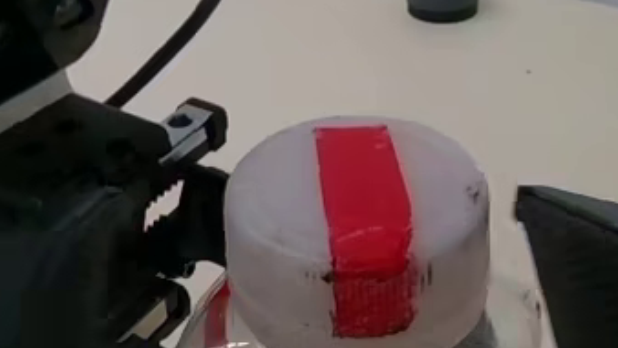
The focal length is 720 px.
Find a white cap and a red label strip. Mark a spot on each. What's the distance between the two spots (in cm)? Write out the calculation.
White cap: pixel (357, 217), depth ≈ 10.3 cm
Red label strip: pixel (361, 178), depth ≈ 11.0 cm
Difference in the image plane ≈ 0.5 cm
Depth difference = 11.0 − 10.3 = 0.7 cm
Distance = √(difference in the image plane² + depth difference²) = √(0.5² + 0.7²) = 0.9 cm
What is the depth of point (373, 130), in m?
0.120
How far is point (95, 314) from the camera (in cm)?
9.1
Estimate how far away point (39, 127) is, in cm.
17.2
